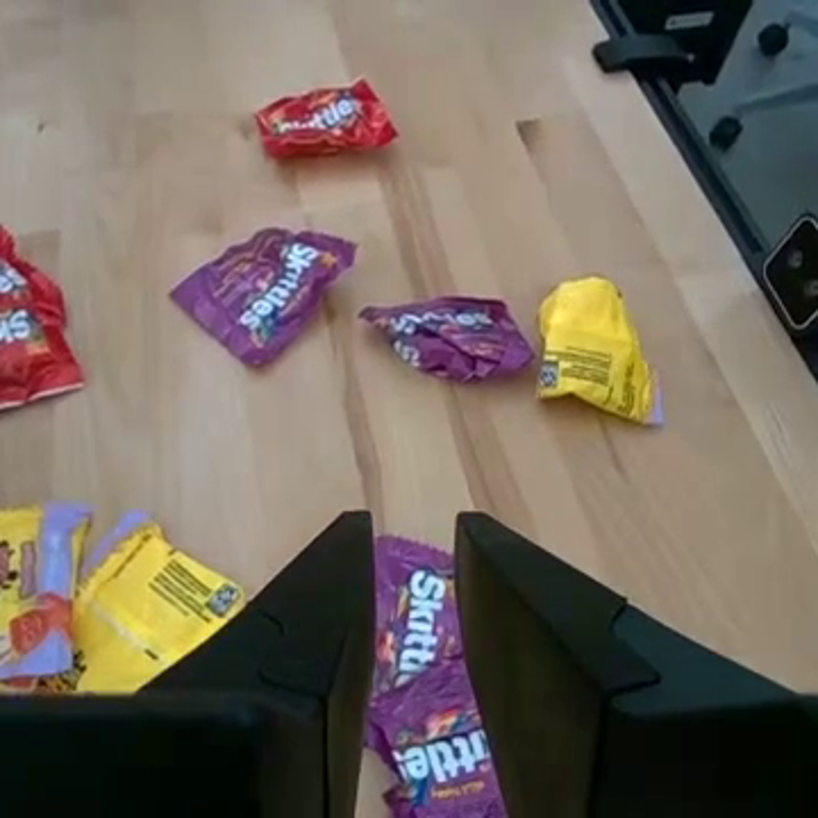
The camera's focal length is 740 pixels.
Q: If the image were flipped left-to-right, on which side of the yellow packet @ (594, 364) would the purple packet @ (251, 294) be, right or left?
A: right
Q: Reading the image from right to left, which do you come to first, the yellow packet @ (594, 364) or the purple packet @ (251, 294)?
A: the yellow packet
